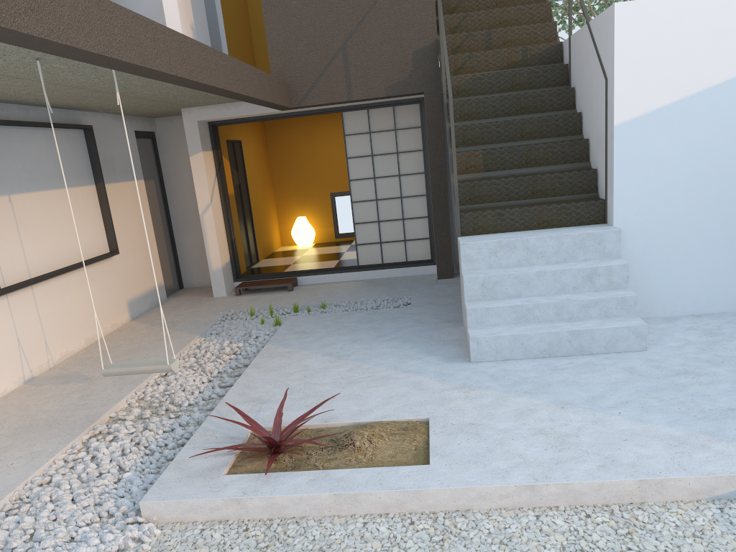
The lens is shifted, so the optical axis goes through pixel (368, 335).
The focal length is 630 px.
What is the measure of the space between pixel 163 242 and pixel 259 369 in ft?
13.6

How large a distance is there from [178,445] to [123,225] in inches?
158

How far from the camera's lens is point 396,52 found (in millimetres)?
6483

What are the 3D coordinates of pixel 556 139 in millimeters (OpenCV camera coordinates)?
(1616, -1680, 5435)

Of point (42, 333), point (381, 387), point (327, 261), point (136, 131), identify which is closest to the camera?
point (381, 387)

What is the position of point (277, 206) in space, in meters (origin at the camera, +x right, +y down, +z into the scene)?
(-1.51, -2.14, 10.51)

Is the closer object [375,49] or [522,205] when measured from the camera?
[522,205]

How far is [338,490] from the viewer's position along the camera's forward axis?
2.87 meters

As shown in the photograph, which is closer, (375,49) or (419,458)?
(419,458)

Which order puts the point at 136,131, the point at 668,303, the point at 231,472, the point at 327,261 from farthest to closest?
the point at 327,261 > the point at 136,131 > the point at 668,303 > the point at 231,472

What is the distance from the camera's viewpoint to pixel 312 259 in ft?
29.4

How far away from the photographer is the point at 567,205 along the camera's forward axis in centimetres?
489

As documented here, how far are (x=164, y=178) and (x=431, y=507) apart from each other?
6.71 metres

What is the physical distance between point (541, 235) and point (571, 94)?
5.68 ft

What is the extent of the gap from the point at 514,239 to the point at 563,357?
3.20 ft

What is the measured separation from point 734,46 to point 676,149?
73cm

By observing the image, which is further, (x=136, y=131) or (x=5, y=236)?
(x=136, y=131)

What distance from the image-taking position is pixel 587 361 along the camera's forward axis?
13.5 feet

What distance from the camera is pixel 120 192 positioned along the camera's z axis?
274 inches

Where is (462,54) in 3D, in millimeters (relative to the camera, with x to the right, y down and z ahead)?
(894, -2658, 6002)

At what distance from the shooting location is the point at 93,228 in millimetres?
6300

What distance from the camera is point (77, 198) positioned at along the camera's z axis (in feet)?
19.9

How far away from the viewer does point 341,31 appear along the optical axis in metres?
6.47
